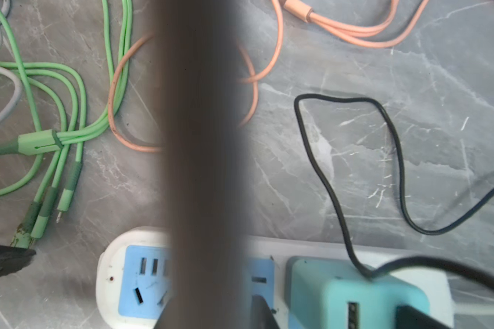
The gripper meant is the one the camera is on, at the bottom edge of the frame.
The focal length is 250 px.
Tell me if the white power strip is further right than the fingers.
no
How far must you still advance to be level with the white power strip, in mm? Number only.
34
